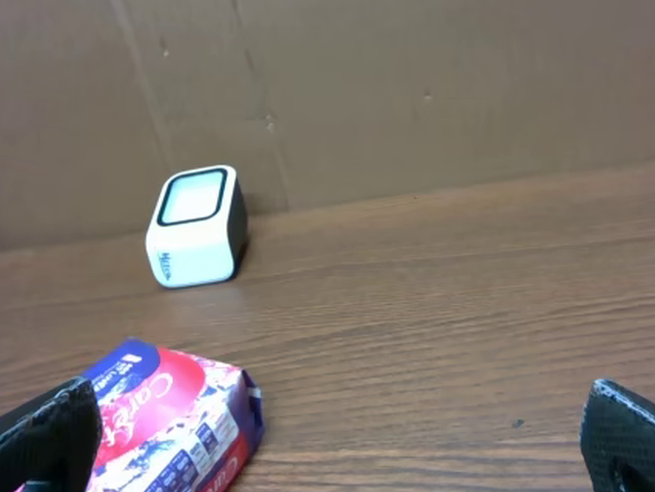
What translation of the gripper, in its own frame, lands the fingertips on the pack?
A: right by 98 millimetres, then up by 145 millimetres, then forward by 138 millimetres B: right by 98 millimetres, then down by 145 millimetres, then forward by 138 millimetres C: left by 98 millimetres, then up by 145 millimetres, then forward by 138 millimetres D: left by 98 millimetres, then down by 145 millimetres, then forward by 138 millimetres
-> D
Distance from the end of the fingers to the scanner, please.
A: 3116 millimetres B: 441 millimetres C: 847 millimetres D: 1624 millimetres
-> B
